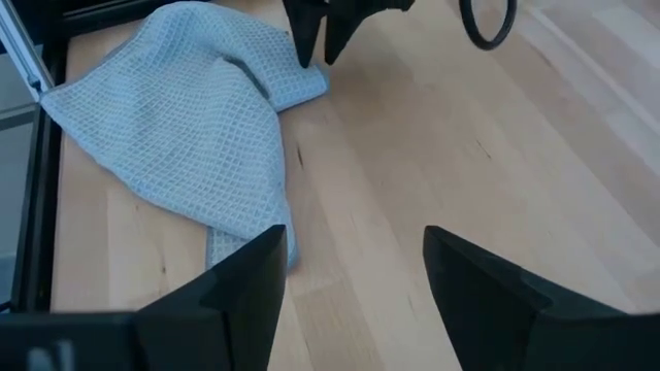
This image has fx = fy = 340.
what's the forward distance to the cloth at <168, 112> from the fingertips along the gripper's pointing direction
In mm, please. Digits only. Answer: 259
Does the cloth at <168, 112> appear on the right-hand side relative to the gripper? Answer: Nope
